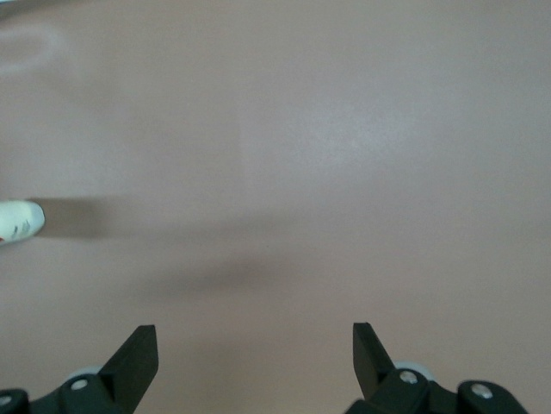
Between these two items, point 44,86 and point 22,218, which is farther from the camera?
point 44,86

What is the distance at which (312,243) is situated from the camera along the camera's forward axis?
60.5 cm

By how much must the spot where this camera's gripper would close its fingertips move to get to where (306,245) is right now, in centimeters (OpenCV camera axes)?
(6.2, 0.7, 44.2)

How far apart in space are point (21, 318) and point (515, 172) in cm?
96.6

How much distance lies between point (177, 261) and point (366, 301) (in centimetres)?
35.8

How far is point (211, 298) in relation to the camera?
629mm

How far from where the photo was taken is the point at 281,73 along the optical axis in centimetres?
57.6

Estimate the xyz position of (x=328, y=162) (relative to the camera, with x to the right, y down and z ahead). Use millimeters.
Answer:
(89, -81, 588)

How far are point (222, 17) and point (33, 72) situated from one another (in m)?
0.359

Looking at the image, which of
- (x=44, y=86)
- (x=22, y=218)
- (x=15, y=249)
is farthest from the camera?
(x=15, y=249)

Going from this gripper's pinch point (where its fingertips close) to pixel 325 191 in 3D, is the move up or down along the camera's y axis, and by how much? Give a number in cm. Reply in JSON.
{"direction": "up", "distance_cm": 9.0}

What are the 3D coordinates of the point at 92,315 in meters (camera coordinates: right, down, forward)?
(-0.362, 0.209, 0.646)

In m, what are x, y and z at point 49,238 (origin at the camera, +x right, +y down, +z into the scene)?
(-0.438, 0.058, 0.633)

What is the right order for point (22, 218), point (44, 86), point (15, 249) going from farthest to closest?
point (15, 249)
point (44, 86)
point (22, 218)

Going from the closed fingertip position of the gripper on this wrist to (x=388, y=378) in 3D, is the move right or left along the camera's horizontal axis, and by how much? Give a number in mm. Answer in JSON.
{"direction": "right", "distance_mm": 47}

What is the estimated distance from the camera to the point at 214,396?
65.1 cm

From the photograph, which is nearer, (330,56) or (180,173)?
(330,56)

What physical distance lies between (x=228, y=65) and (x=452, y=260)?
52.6cm

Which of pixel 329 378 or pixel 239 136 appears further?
pixel 329 378

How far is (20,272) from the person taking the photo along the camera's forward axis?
2.118ft

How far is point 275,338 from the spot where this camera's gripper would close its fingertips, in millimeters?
502

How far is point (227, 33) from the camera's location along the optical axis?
0.574m

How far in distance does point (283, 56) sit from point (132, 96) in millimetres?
279

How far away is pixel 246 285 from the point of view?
0.622 meters

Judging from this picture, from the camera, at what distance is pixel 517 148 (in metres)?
0.565

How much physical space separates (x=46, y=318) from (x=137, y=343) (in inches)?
26.65

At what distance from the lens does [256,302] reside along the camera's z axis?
2.048 feet
